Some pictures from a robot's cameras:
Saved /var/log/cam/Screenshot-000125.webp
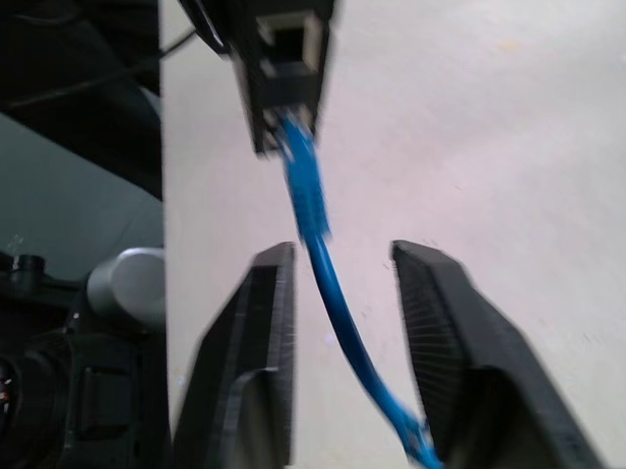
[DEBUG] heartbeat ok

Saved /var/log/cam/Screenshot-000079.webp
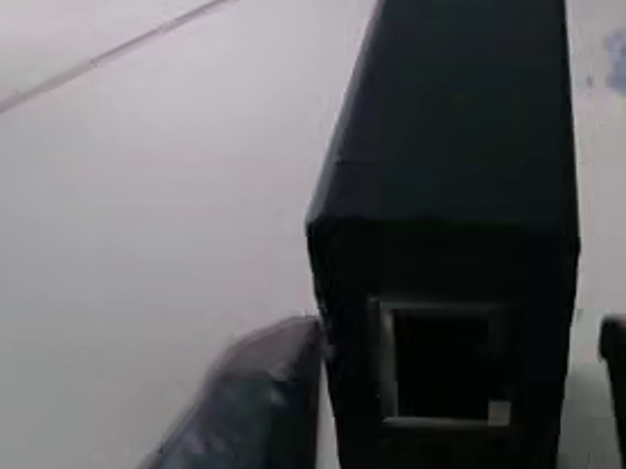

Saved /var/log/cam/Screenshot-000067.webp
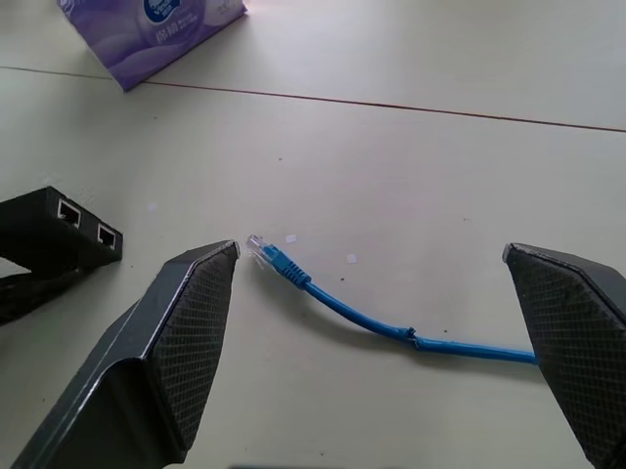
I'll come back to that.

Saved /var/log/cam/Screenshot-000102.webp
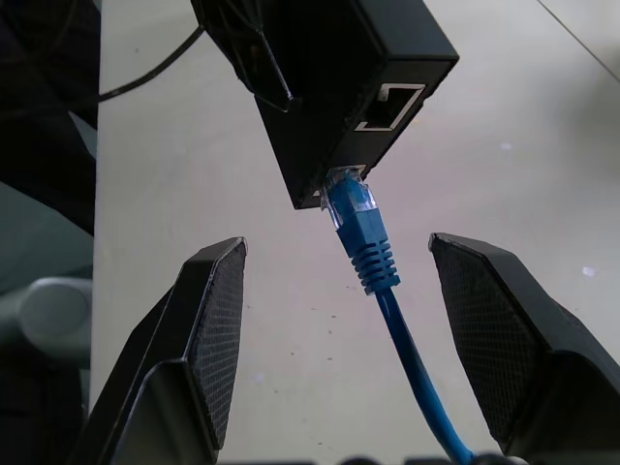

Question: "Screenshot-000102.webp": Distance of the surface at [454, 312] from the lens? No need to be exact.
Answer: 9 cm

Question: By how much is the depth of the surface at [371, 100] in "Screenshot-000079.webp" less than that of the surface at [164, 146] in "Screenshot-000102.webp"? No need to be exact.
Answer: 18 cm

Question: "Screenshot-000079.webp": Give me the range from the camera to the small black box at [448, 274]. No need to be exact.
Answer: 8 cm

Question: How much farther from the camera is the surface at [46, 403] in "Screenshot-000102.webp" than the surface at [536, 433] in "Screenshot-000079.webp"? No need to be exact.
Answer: 27 cm

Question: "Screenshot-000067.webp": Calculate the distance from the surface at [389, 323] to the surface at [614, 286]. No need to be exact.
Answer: 11 cm

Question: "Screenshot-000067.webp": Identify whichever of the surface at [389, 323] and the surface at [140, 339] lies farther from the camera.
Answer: The surface at [389, 323]

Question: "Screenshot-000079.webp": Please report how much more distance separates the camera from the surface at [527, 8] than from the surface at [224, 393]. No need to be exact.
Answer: 3 cm

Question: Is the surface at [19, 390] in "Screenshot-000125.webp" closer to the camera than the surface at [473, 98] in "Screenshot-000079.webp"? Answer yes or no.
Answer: No

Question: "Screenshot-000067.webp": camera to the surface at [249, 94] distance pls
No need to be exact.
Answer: 27 cm

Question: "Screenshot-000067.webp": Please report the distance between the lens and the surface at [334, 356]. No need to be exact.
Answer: 17 cm

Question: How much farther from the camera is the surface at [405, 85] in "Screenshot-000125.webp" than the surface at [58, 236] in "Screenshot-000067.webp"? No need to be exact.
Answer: 6 cm

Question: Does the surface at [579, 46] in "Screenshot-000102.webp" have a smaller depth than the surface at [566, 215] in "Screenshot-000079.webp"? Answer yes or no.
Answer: No

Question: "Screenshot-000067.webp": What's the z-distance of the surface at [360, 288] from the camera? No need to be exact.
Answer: 18 cm

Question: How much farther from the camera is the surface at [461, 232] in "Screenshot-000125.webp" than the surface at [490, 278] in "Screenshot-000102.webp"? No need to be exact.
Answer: 13 cm

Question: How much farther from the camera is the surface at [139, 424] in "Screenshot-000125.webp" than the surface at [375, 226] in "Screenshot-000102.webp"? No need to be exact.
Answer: 28 cm

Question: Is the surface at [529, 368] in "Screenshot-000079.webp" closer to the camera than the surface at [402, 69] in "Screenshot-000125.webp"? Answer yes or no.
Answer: Yes

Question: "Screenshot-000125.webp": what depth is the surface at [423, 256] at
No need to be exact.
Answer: 8 cm

